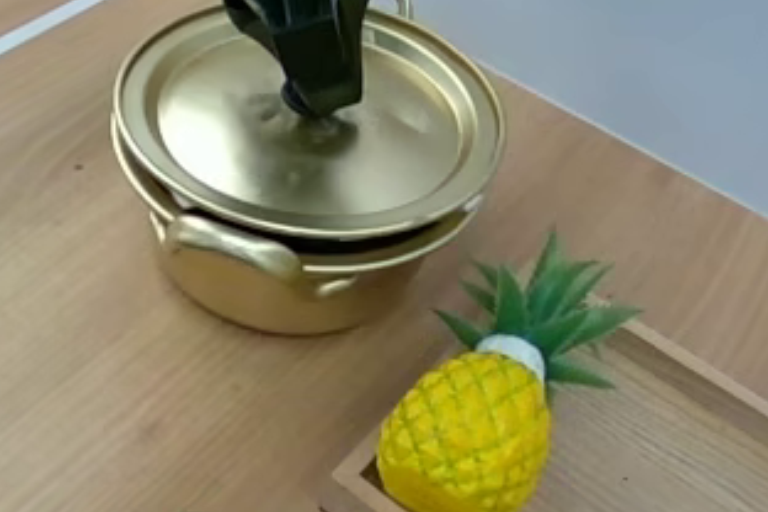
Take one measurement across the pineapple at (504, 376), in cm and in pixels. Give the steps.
Actual size ≈ 12.1 cm
Edge pixels: (409, 510), (586, 262)
Apparent size = sqrt((586 - 409)^2 + (510 - 262)^2) = 305 px
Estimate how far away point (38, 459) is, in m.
0.38
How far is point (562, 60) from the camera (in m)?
0.55
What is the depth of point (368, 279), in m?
0.39
